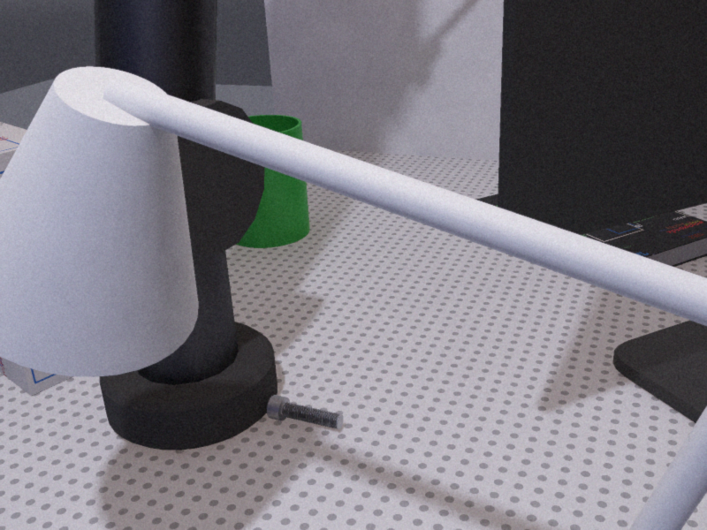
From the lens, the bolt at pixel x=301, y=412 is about 49.0cm away.
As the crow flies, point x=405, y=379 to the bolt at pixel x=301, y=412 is 8.6cm.
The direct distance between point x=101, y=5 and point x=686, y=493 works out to 36.6cm.
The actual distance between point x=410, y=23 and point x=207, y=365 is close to 63.1cm.
